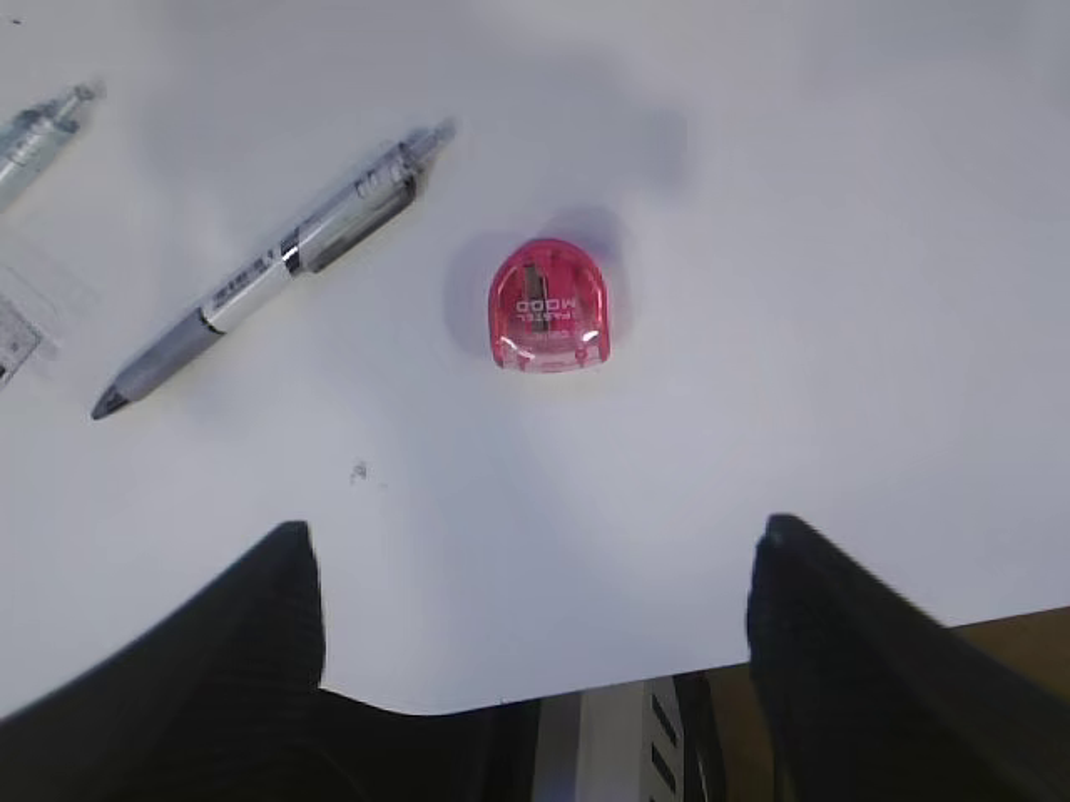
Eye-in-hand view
camera range to the pink pencil sharpener: 243 millimeters.
width (the pink pencil sharpener): 36 millimeters.
